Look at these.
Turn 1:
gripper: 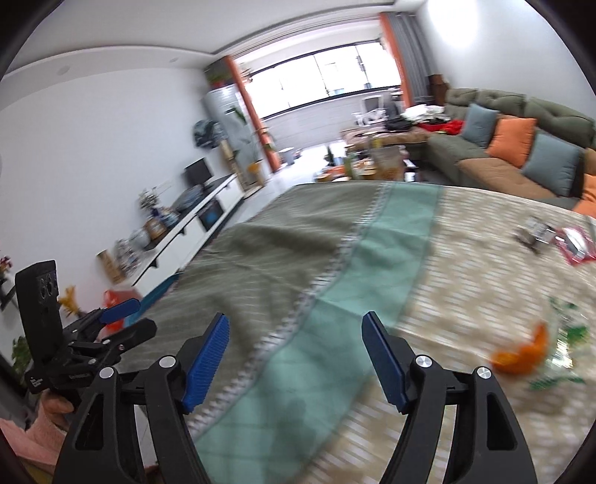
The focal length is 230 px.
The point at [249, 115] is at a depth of 10.0 feet.
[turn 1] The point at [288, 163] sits 12.5 feet from the camera.
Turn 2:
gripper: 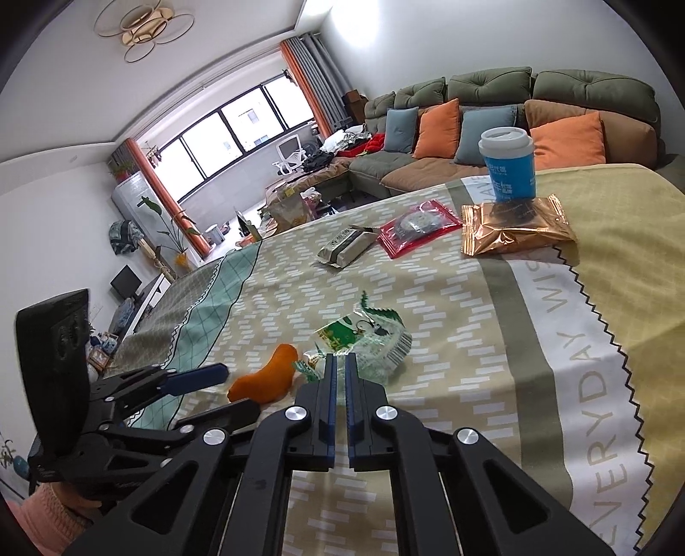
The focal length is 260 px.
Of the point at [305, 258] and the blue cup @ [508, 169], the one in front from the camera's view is the blue cup @ [508, 169].
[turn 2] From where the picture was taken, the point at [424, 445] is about 0.2 feet away.
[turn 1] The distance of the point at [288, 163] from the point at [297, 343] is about 13.1 feet.
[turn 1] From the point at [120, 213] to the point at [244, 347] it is 6.7 feet.
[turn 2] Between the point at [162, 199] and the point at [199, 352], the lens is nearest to the point at [199, 352].
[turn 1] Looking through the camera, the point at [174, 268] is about 5.7 feet away.
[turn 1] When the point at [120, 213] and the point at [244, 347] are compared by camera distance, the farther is the point at [120, 213].
